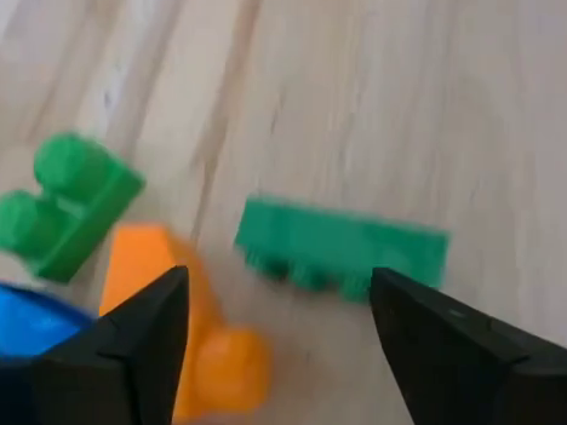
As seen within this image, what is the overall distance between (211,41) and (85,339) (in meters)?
0.18

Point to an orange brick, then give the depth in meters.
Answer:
(230, 368), 0.115 meters

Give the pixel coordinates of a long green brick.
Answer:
(342, 250)

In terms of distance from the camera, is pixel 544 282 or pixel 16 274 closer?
pixel 544 282

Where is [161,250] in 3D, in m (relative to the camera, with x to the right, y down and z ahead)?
(-0.040, 0.012, 0.125)

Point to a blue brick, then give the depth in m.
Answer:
[4, 322], 0.134 m

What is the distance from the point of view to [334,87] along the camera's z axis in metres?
0.17

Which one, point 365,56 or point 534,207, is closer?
point 534,207

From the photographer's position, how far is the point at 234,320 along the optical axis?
149 millimetres

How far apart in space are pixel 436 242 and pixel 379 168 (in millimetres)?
45

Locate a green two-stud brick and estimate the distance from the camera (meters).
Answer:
(64, 214), 0.161 meters

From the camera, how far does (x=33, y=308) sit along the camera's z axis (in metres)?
0.13

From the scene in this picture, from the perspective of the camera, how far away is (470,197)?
14.6cm

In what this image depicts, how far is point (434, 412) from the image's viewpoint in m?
0.08

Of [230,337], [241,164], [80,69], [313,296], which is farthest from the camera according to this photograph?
[80,69]

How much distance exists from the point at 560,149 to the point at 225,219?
0.12m

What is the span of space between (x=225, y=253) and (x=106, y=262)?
2.29 inches

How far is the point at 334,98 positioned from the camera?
0.567ft

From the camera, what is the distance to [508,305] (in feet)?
0.43

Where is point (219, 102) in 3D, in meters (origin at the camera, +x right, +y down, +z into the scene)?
(-0.031, -0.053, 0.187)

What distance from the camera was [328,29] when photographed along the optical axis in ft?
0.61
